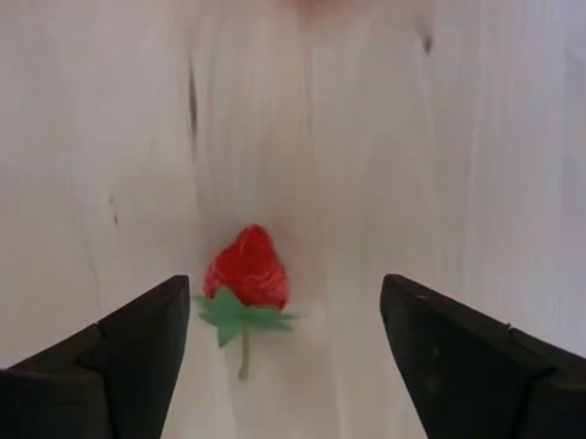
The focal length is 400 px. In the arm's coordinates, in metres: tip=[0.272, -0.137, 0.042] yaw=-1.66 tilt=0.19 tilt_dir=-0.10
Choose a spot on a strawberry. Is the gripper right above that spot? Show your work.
Strawberry: at (244, 298)
Spot straight below the gripper: (268, 263)
Gap right in the image ≈ -0.008 m
Gap up in the image ≈ -0.012 m
Image right, in the arm's axes = (cos(yaw), sin(yaw)) = (cos(-1.66), sin(-1.66)) = (-0.089, -0.996)
Image up, in the arm's axes = (-sin(yaw), cos(yaw)) = (0.996, -0.089)
Move = gap right × image right + gap up × image up = -0.008 × (-0.089, -0.996) + (-0.012) × (0.996, -0.089) = (-0.011, 0.009) m
New position = tip + move = (0.272, -0.137) + (-0.011, 0.009) = (0.261, -0.128) m
Length of the move = √((-0.011)² + 0.009²) = 0.014 m
Lined up (within 0.02 m)? 0.014 < 0.02, so yes
